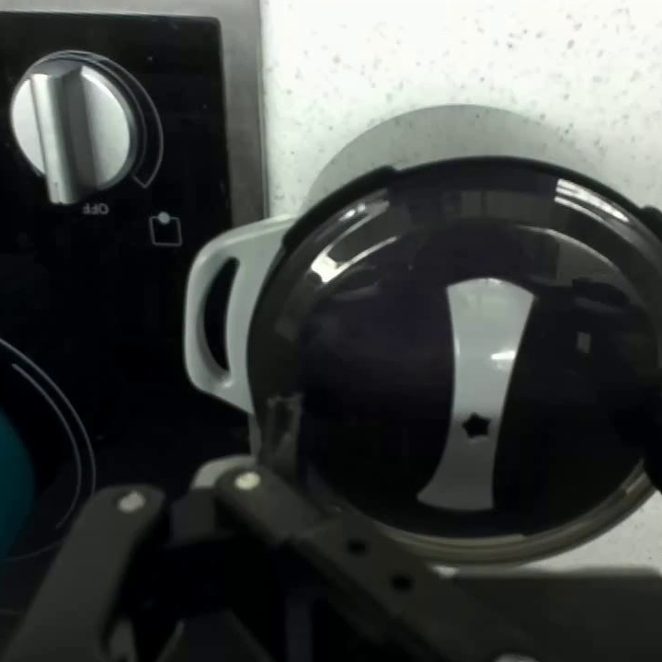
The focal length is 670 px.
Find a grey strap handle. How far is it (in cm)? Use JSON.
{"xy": [246, 246], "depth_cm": 16.6}
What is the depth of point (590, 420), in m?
0.16
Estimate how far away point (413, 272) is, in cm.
14.6
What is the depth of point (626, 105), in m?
0.21
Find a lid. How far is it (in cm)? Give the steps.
Location: (479, 304)
Edge pixels: (287, 248), (612, 423)
Apparent size = sqrt((612 - 287)**2 + (423 - 248)**2) = 369 px
Physical size ~ 8.5 cm
Depth = focal length * physical size / apparent size = 670 * 8.5 / 369 = 15.4 cm
